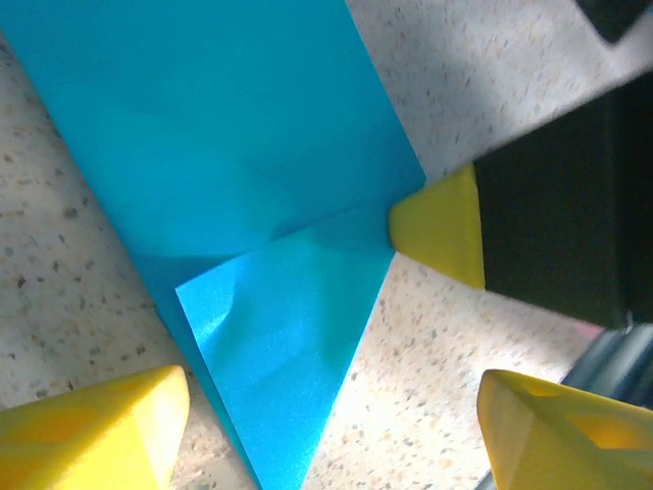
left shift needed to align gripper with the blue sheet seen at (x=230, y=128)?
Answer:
Yep.
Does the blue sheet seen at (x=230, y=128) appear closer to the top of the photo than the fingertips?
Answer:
Yep.
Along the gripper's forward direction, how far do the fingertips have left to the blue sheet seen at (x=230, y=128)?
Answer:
6.5 cm.
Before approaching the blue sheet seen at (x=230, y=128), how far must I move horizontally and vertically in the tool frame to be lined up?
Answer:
Left by 3.4 cm, then up by 4.8 cm.
